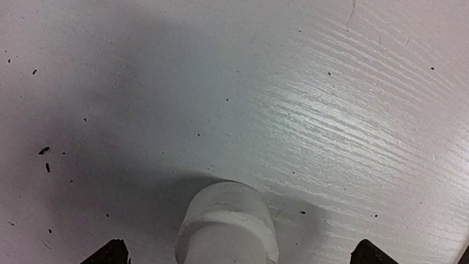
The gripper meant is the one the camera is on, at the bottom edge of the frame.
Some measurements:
To face the white plastic fitting at pixel (225, 247) head-on, the hand should translate 0.01 metres to the left and 0.02 metres up.
